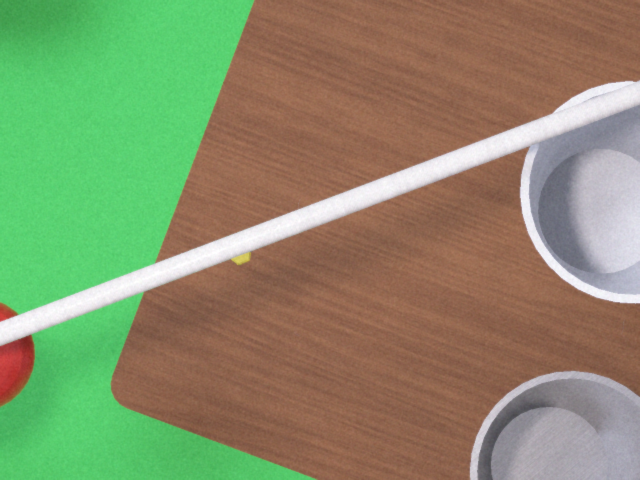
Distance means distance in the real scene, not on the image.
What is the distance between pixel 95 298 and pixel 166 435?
226 mm

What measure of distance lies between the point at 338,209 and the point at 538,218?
0.131 m

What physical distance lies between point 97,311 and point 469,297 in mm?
170

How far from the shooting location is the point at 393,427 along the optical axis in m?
0.895

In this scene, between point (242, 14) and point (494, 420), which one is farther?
point (242, 14)

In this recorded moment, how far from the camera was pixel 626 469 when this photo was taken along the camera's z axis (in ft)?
2.826

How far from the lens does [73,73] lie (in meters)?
0.908

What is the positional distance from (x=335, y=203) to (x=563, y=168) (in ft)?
0.470

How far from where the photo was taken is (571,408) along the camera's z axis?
884mm

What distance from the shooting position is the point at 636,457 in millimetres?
846

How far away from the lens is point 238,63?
2.977 ft

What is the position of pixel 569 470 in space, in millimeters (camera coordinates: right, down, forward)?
(113, 104, 889)

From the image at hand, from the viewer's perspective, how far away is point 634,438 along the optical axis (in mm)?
841

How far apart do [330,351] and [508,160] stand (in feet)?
0.392

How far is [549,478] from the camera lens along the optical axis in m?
0.889

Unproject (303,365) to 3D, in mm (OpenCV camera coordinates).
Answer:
(-8, 57, 897)

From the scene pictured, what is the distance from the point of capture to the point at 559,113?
0.686m

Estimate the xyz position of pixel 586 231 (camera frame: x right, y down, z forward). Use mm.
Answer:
(107, -3, 789)

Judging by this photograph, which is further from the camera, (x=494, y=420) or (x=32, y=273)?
(x=32, y=273)

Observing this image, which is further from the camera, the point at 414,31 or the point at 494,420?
the point at 414,31

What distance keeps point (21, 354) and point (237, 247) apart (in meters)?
0.098
